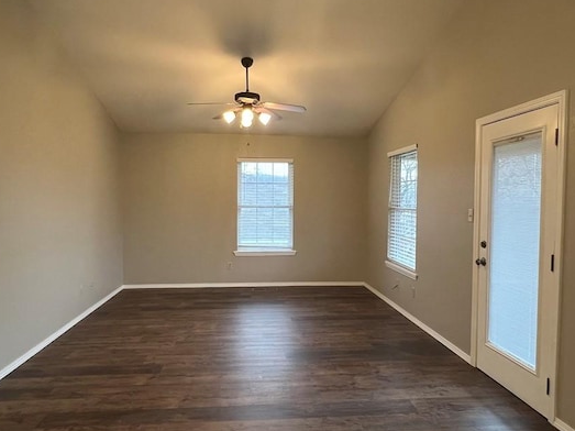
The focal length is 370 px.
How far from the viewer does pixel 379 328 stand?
4.19 m

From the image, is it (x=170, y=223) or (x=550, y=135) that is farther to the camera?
(x=170, y=223)

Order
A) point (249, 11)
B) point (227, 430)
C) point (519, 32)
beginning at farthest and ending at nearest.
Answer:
1. point (249, 11)
2. point (519, 32)
3. point (227, 430)

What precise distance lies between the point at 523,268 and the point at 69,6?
4.43 meters

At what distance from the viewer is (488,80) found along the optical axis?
305 cm

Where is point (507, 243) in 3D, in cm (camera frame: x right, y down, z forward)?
(171, 22, 287)

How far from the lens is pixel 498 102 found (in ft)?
9.63

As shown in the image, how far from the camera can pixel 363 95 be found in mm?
4917

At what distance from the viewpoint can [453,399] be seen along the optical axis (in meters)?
2.69

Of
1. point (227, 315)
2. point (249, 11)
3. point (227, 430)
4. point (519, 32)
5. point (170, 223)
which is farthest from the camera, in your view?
point (170, 223)

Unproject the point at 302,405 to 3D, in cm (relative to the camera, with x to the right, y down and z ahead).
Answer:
(11, 133, 258)

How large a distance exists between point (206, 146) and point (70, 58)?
236cm

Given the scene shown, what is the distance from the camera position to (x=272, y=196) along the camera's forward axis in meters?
6.26

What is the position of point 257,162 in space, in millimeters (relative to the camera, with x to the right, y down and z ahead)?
(-508, -904, 6194)

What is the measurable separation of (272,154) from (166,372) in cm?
396

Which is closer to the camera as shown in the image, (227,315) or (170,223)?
(227,315)

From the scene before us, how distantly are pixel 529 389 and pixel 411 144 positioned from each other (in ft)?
9.32

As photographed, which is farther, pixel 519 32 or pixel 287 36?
pixel 287 36

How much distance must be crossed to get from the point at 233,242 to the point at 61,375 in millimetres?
3420

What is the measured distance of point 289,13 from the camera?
11.4 feet

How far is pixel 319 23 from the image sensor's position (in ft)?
11.8

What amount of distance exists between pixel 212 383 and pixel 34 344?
74.1 inches

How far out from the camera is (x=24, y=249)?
3.25 meters
